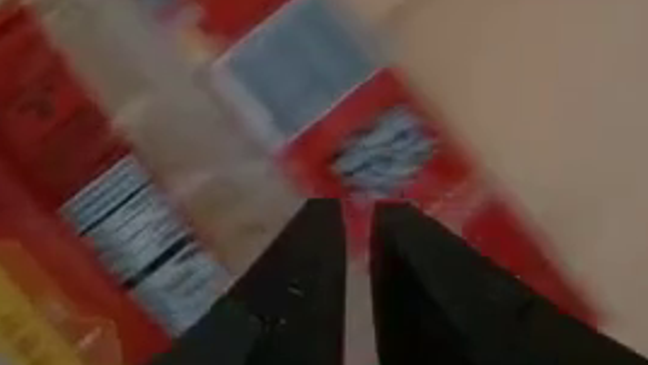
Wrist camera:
Q1. Can you tell how far the barcode @ [301, 64] is from the camera? In inches, please.
A1. Around 8.8 inches.

Q2. Estimate the barcode @ [301, 64]'s real width, not how big it looks in the image. In inches, please.
A2. Around 1.6 inches.

